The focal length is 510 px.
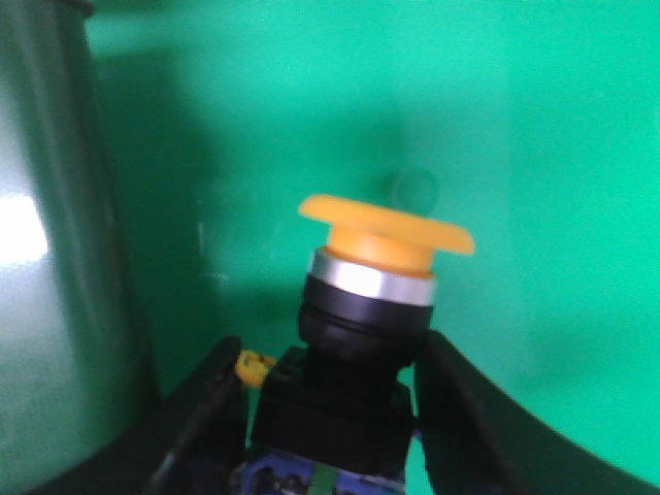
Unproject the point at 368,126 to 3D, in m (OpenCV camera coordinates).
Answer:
(0.014, -0.036, 0.169)

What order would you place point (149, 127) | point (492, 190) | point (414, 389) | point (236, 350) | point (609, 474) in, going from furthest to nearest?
point (492, 190) > point (149, 127) > point (236, 350) > point (414, 389) > point (609, 474)

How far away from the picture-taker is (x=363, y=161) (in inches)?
6.67

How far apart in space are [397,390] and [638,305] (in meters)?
0.15

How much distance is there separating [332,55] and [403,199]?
0.173 feet

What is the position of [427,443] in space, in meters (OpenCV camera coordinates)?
(0.014, 0.029, 0.072)

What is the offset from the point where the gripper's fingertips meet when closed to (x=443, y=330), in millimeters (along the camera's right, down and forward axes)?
(38, 1, 62)

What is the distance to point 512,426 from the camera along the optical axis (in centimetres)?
7.6

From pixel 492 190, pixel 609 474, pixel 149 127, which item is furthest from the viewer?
pixel 492 190

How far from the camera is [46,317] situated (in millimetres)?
90

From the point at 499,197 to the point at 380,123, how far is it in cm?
5.1

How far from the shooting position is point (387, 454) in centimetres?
8.5

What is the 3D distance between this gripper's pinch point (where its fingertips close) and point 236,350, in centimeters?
2.4

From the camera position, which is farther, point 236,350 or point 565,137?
point 565,137

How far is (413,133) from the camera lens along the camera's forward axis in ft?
0.57

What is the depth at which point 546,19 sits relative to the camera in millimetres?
178

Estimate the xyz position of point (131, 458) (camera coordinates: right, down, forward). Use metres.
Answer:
(-0.027, 0.031, 0.070)

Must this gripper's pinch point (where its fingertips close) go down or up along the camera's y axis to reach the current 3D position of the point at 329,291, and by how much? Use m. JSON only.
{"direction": "up", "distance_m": 0.021}

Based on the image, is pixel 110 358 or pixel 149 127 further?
pixel 149 127

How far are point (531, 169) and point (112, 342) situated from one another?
149 mm

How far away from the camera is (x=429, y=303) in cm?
10.6

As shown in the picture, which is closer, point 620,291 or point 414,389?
point 414,389

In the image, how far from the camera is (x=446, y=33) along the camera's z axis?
173 mm

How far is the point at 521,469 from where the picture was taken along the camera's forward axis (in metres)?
0.07

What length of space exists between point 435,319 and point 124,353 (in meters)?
0.11

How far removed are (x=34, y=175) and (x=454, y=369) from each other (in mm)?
82

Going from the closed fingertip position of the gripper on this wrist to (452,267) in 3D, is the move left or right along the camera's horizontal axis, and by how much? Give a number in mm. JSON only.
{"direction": "right", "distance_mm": 41}
